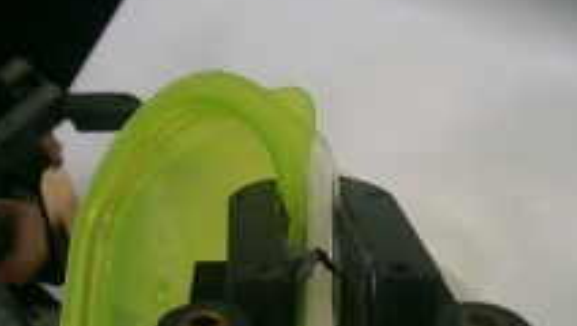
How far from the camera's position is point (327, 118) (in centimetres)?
24.1

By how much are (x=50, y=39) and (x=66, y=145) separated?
755 millimetres

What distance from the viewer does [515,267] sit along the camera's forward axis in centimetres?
16.1

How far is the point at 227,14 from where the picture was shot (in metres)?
0.335

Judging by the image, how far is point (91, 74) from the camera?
45.2 cm

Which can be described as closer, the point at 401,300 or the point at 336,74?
the point at 401,300

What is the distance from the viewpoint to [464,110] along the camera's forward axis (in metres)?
0.195

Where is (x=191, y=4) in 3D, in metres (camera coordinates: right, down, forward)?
(-0.061, -0.099, 0.372)

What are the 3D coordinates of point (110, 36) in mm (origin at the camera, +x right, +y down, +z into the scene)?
(-136, -96, 448)

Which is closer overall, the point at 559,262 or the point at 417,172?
the point at 559,262

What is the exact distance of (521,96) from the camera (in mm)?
182

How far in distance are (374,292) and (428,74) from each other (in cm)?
14.6

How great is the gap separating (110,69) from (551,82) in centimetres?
32.4

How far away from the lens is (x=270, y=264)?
0.274 ft

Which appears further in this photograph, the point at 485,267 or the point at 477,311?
the point at 485,267

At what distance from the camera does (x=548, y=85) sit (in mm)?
177

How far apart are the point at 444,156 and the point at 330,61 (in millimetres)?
80

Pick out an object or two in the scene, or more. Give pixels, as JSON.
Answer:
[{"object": "bowl", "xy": [156, 207]}]
